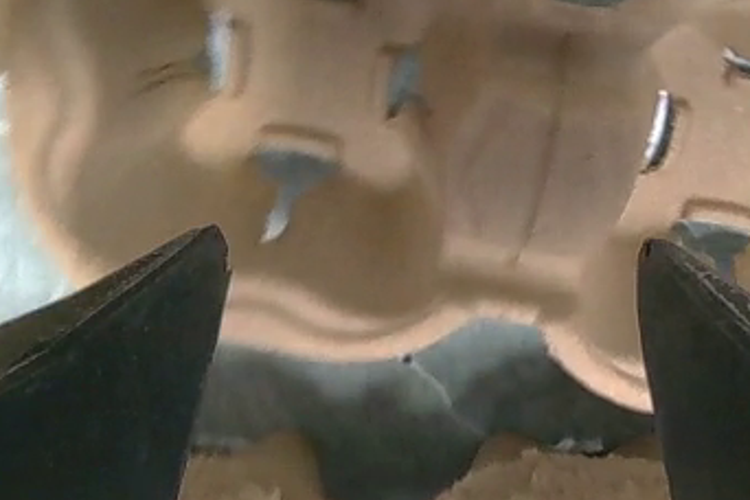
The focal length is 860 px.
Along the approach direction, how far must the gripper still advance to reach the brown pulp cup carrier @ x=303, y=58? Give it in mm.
70 mm more.
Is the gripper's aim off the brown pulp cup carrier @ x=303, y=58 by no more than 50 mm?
Yep
